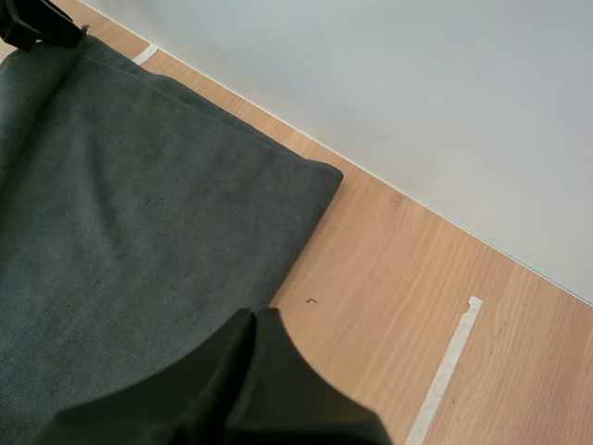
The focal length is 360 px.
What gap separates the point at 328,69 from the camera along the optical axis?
0.993 feet

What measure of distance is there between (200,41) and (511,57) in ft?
0.967

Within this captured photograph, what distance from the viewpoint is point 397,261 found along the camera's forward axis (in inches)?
13.43

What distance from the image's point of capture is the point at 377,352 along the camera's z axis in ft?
1.005

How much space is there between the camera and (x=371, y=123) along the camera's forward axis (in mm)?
324

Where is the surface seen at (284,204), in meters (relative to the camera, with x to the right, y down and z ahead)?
(-0.015, -0.021, 0.351)

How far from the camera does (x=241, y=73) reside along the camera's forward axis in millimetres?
375

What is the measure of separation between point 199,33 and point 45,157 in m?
0.194

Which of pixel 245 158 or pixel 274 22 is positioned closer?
pixel 274 22

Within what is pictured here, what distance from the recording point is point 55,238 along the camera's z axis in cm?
31.5

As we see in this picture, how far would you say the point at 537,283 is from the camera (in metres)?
0.345

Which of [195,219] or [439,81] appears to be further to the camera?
[195,219]

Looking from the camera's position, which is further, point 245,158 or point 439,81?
point 245,158

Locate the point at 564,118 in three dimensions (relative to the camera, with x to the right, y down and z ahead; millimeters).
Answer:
(166, -68, 223)

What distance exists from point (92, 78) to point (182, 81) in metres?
0.093

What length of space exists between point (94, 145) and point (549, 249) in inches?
17.39

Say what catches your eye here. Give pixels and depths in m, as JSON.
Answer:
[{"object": "towel", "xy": [140, 203], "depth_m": 0.337}]

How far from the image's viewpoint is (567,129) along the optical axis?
0.745 feet
